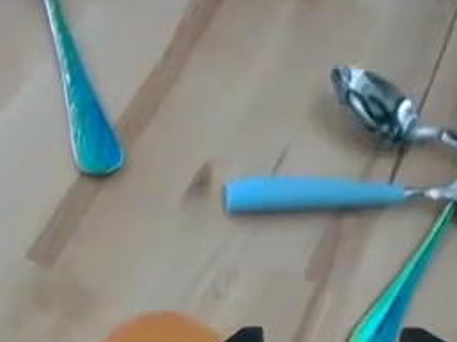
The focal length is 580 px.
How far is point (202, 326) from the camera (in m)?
0.242
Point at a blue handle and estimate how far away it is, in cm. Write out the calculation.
Pixel: (254, 194)
Endpoints: (225, 196), (404, 190)
Apparent span = √((404 − 225)² + (196 − 190)²) = 179 px
Real span ≈ 8.8 cm
Distance from the camera = focal length × real span ÷ apparent span = 580 × 8.8 ÷ 179 = 28.5 cm
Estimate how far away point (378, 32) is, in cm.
32.5
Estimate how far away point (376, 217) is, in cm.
28.2
